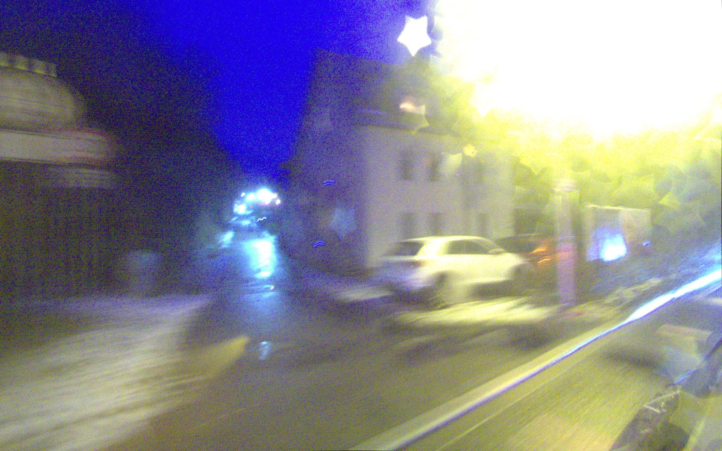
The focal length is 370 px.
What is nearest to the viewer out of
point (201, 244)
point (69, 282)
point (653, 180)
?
point (69, 282)

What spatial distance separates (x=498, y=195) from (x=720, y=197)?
28.5ft

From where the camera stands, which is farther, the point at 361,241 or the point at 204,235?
the point at 204,235

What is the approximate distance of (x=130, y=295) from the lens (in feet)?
34.3

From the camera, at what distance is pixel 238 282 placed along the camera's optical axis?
17.2 m

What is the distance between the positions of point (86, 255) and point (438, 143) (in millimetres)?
14915

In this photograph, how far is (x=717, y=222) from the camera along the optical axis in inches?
619

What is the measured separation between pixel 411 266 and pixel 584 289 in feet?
11.3

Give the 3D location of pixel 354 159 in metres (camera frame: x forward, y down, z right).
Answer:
(17.83, -2.84, -0.06)

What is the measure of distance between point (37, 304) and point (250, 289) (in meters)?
7.00

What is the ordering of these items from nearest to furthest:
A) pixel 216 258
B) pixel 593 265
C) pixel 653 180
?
pixel 593 265 < pixel 653 180 < pixel 216 258

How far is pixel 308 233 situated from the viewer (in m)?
24.6

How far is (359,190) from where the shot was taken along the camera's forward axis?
1744 cm

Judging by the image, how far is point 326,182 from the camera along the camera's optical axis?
22.0 metres

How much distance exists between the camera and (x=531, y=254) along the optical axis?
10435 millimetres

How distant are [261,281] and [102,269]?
21.0 feet

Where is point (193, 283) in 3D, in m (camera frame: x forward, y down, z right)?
(18.06, 2.89, -7.89)

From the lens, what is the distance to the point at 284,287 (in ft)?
48.2

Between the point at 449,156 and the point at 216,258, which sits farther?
the point at 216,258

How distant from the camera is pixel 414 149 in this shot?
18.0 m

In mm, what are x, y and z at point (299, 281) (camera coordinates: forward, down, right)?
(16412, 2540, -2489)

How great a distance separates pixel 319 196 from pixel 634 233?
1539 centimetres

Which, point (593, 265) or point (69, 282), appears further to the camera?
point (69, 282)
